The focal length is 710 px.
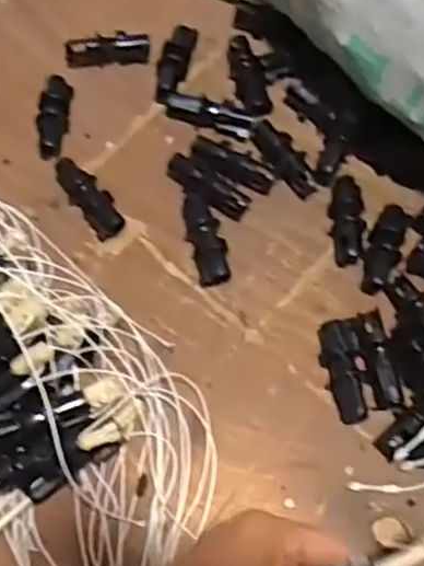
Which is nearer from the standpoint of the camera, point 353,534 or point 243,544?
point 243,544

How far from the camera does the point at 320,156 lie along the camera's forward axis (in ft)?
1.76

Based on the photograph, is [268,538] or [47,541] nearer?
[268,538]

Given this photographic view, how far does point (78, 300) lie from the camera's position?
47.0 centimetres

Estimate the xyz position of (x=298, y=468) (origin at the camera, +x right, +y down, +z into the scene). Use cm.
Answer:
(5.4, 11.5, 44.0)

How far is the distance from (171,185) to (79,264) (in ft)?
0.29

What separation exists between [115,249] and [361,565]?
0.28m

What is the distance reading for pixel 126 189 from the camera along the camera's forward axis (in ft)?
1.73

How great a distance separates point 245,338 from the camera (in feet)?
1.58

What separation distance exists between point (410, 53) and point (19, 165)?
28.7 centimetres

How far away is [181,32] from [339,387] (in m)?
0.31

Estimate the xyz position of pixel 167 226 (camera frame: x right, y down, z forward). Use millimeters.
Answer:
(-32, -41, 513)

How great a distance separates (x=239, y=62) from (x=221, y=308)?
202 mm

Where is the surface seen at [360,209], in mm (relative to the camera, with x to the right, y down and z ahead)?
(105, -52, 512)

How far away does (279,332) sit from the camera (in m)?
0.48

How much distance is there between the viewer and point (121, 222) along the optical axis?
50.5 centimetres

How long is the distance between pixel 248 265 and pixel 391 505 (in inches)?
7.26

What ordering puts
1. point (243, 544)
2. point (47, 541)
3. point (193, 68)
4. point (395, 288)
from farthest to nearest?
point (193, 68) > point (395, 288) > point (47, 541) > point (243, 544)

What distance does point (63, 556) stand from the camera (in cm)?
40.7

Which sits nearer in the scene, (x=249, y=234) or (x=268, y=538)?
(x=268, y=538)

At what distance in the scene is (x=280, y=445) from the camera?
0.45 meters

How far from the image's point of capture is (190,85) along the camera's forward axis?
22.90 inches

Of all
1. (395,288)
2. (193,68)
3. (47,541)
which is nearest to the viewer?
(47,541)
